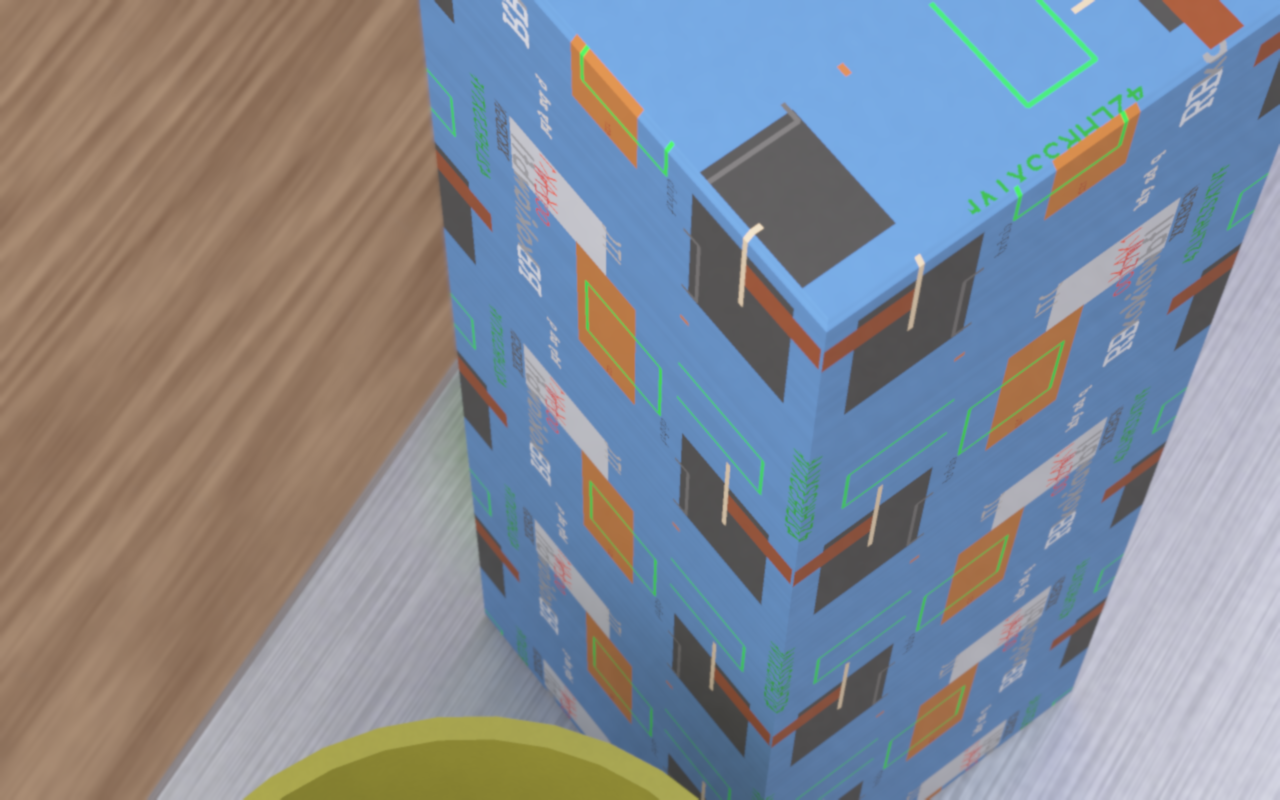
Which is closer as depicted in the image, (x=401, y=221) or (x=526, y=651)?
(x=526, y=651)

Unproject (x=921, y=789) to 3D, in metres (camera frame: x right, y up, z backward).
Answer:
(0.043, -0.060, -0.493)

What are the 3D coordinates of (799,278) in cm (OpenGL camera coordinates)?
(1.5, 1.1, -30.2)

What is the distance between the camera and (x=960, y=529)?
0.388m

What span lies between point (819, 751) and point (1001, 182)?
141 millimetres

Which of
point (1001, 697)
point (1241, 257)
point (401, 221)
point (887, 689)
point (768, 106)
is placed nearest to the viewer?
point (768, 106)

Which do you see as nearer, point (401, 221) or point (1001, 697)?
point (1001, 697)

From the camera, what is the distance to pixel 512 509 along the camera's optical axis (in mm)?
455

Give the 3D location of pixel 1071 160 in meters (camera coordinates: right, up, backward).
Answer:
(0.042, 0.023, -0.308)

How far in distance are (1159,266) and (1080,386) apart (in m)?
0.023

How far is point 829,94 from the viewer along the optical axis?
12.21 inches

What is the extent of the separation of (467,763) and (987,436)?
8.0cm

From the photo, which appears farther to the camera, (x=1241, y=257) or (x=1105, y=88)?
(x=1241, y=257)

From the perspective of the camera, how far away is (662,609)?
0.416 meters

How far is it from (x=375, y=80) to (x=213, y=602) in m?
0.274

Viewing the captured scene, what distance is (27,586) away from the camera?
141.7 centimetres

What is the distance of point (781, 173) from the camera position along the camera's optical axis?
1.006ft

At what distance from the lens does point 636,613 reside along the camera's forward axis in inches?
16.90

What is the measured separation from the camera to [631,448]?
1.255 feet

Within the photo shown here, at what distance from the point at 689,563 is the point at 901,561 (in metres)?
0.027

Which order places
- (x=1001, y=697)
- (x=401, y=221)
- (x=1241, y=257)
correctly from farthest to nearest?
(x=401, y=221), (x=1241, y=257), (x=1001, y=697)

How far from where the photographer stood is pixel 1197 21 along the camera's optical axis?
31.4 cm

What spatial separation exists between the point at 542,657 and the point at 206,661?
3.033 feet
